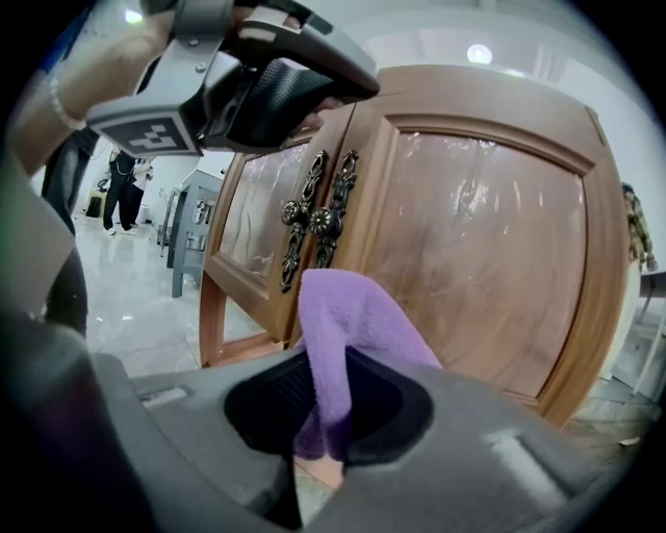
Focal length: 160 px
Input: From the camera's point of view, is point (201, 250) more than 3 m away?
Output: No
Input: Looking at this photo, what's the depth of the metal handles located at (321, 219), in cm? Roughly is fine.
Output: I'd say 11 cm.
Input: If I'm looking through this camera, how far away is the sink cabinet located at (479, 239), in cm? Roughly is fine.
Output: 8 cm.
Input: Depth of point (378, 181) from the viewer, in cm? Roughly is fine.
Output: The camera is 11 cm from point (378, 181).
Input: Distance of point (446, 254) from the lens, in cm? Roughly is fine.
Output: 9 cm from the camera.
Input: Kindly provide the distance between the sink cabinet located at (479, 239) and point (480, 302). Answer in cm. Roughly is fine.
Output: About 4 cm, straight-line.
